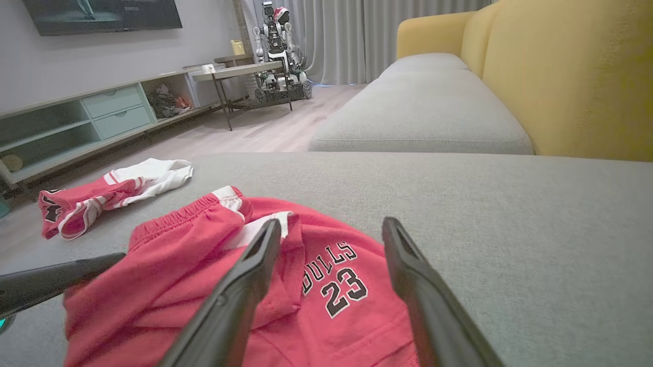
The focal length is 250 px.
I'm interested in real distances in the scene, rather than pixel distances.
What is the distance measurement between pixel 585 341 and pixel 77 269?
13.80 inches

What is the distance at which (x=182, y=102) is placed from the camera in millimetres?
2287

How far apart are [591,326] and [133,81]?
241.1 cm

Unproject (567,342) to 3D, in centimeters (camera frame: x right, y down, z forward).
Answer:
(15.0, 10.0, 15.1)

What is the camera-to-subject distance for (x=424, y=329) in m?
0.064

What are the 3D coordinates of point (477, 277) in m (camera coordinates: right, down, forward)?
(0.118, 0.074, 0.198)

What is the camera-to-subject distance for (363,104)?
83.1cm

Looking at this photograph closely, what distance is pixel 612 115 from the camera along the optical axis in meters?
0.393

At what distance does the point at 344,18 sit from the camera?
3.069 metres

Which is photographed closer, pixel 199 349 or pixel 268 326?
pixel 199 349

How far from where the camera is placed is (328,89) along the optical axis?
3.136 metres

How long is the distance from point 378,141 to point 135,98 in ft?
6.726

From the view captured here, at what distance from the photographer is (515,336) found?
159 mm

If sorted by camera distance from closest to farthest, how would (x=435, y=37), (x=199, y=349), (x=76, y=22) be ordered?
(x=199, y=349) < (x=76, y=22) < (x=435, y=37)

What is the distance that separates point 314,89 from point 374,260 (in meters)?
3.309

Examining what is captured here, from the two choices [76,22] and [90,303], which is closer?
[90,303]

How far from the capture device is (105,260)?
0.197m

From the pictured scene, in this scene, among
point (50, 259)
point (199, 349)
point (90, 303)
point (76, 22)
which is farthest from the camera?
point (76, 22)

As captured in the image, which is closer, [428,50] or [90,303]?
[90,303]

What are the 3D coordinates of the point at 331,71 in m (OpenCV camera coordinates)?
(0.066, -1.498, 3.414)

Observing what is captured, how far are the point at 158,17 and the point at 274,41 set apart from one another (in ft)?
3.350

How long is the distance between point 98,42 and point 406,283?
2688 millimetres

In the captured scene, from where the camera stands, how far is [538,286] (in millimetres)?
185
